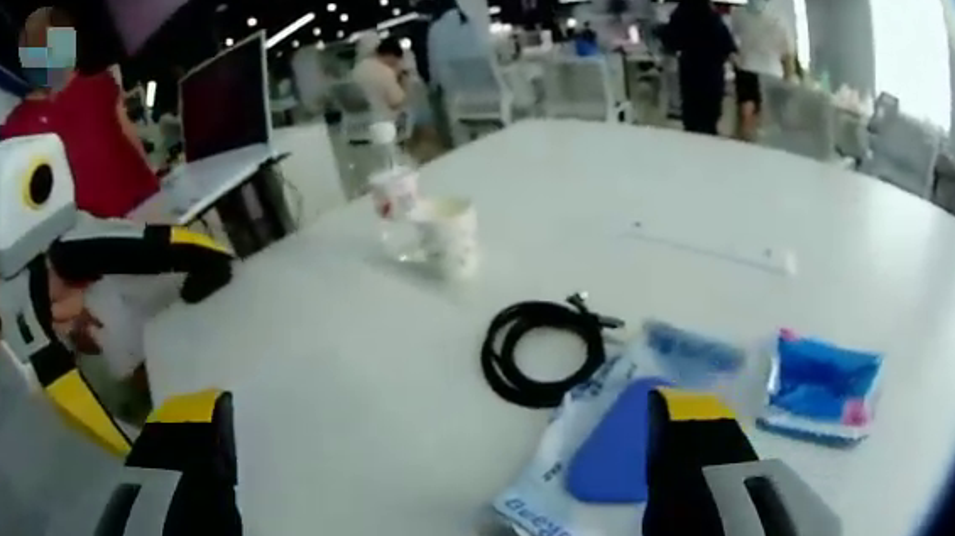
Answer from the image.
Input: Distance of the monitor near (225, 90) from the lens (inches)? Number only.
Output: 23.6
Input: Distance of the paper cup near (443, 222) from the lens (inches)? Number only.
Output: 14.7
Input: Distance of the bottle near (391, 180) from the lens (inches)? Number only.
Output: 16.3
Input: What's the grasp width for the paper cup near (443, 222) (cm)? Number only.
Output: 6.1
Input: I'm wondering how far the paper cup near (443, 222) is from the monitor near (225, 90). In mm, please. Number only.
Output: 575
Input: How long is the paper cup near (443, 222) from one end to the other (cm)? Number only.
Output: 9.4
